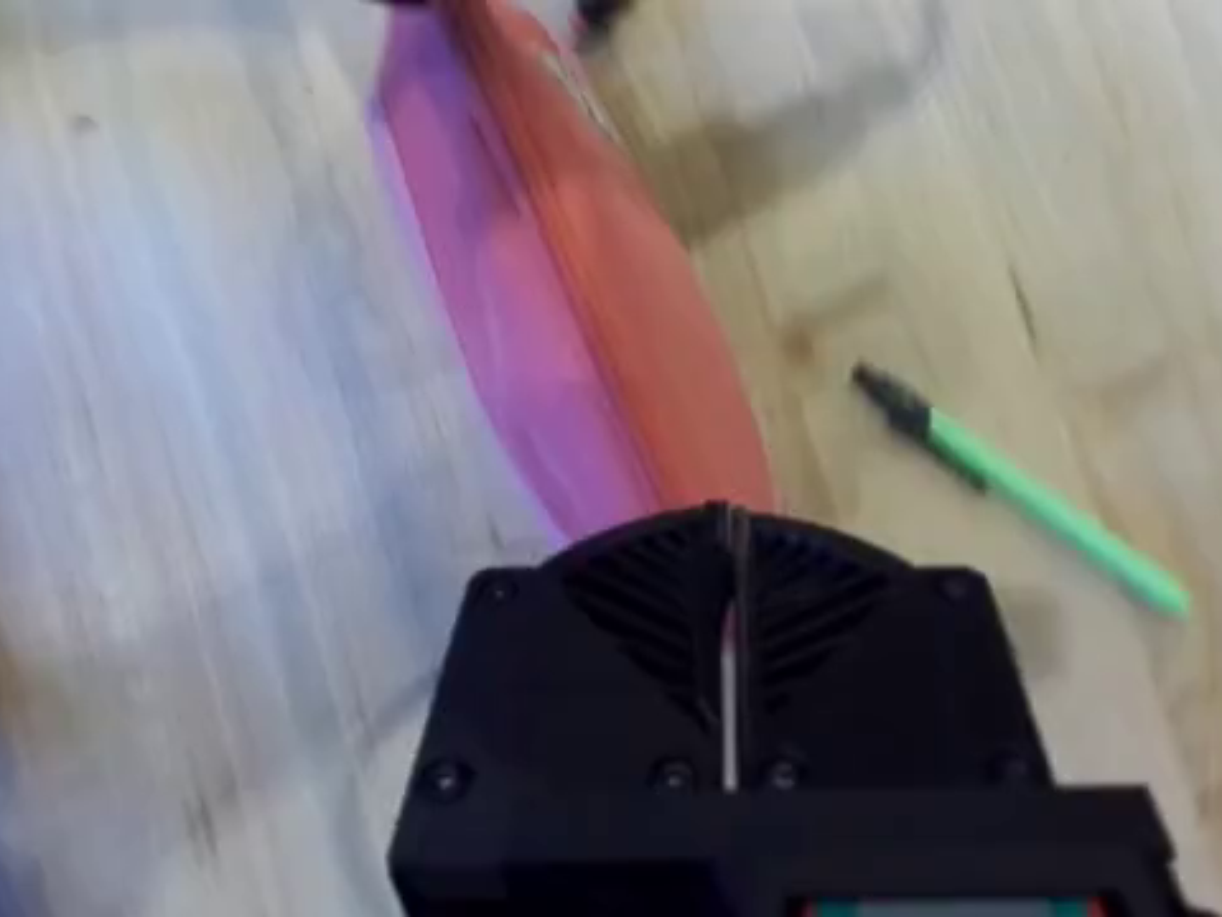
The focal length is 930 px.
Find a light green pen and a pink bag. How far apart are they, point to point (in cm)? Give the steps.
Light green pen: pixel (917, 419), depth ~ 33.5 cm
Pink bag: pixel (589, 332), depth ~ 25.8 cm
Gap across the image ~ 10.9 cm
Depth gap = 33.5 - 25.8 = 7.7 cm
Distance = sqrt(gap across the image**2 + depth gap**2) = sqrt(10.9**2 + 7.7**2) = 13.3 cm
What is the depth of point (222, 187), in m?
0.346
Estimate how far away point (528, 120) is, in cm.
26.2
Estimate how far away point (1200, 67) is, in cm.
35.6
